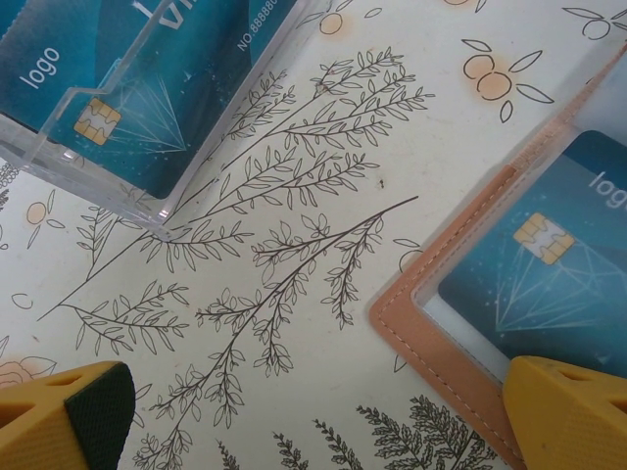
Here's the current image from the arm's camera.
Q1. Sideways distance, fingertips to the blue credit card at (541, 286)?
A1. Right: 2.2 inches.

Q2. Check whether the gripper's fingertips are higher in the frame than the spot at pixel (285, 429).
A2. Yes.

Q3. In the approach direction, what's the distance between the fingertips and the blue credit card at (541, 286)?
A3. 0.4 inches.

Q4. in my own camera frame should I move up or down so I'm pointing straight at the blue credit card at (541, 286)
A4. Up.

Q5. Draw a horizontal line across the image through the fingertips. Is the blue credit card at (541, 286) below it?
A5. No.

